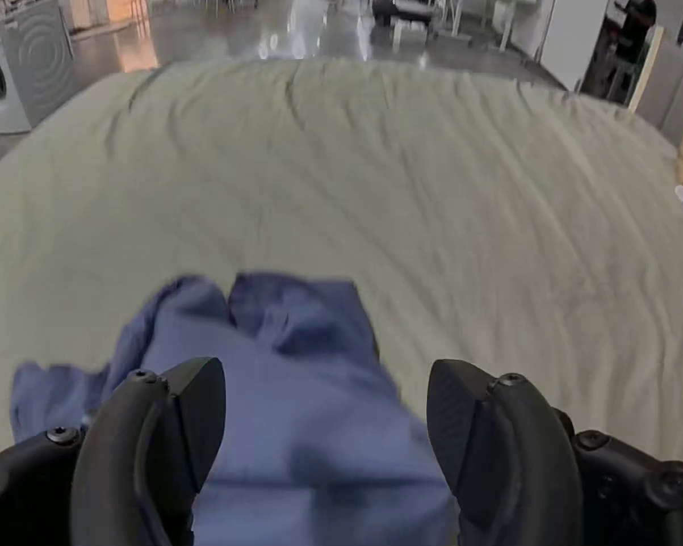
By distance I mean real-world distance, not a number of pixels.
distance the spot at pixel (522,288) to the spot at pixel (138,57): 3935 mm.
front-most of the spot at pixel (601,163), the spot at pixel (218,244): The spot at pixel (218,244).
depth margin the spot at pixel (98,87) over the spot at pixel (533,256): 291 mm.
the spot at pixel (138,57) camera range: 2474 mm.
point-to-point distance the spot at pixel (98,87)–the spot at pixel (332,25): 3522 mm.
